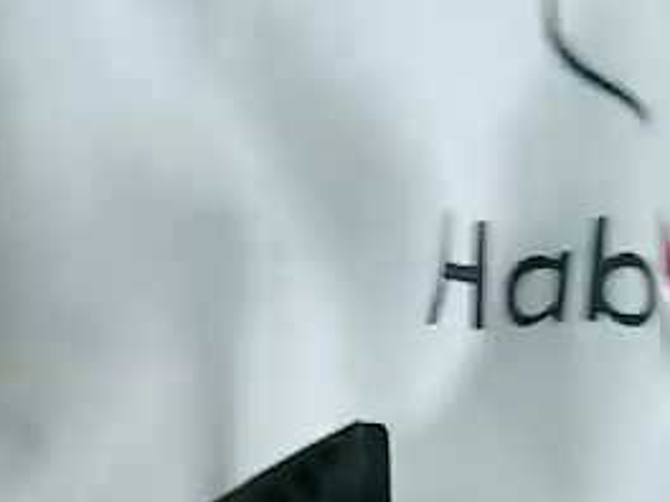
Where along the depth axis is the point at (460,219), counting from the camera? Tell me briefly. 18.0 centimetres or so.
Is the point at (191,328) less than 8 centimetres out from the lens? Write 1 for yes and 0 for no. 0
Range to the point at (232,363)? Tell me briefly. Maybe 16.4 centimetres.
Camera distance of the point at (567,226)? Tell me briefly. 18.8 centimetres, roughly.
